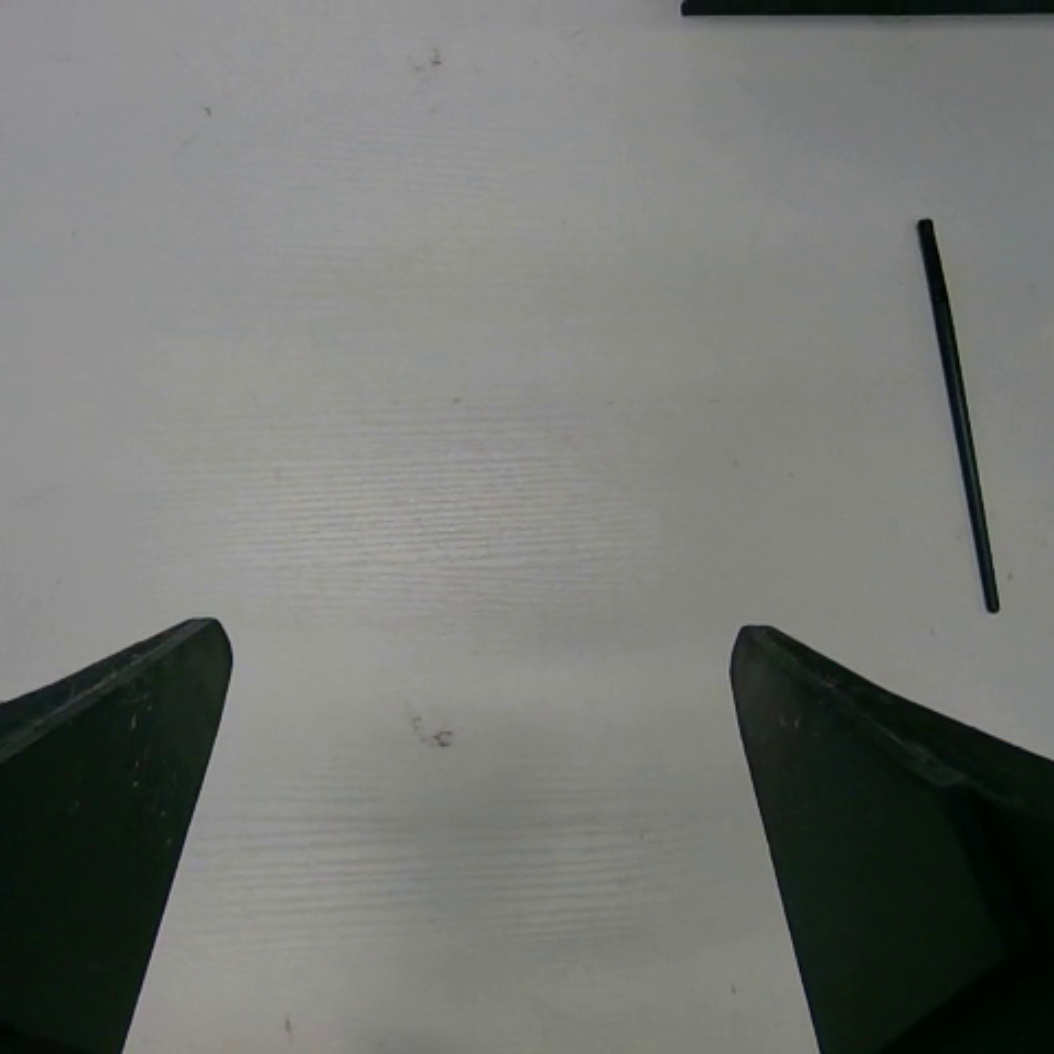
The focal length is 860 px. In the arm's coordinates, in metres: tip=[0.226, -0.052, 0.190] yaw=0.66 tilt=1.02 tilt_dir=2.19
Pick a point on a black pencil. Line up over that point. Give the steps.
Black pencil: pixel (923, 229)
Where the gripper would land: (471, 650)
Error right in the picture ≈ 0.184 m
Error up in the picture ≈ 0.172 m
Picture right, in the arm's axes = (cos(yaw), sin(yaw)) = (cos(0.66), sin(0.66)) = (0.790, 0.613)
Picture up, in the arm's axes = (-sin(yaw), cos(yaw)) = (-0.613, 0.790)
Move = error right * picture right + error up * picture up = 0.184 * (0.790, 0.613) + 0.172 * (-0.613, 0.790) = (0.040, 0.249) m
Goal = tip + move = (0.226, -0.052) + (0.040, 0.249) = (0.266, 0.197) m
Length of the move = sqrt(0.040^2 + 0.249^2) = 0.252 m
Already lined up (within 0.02 m)? 0.252 >= 0.02, so no
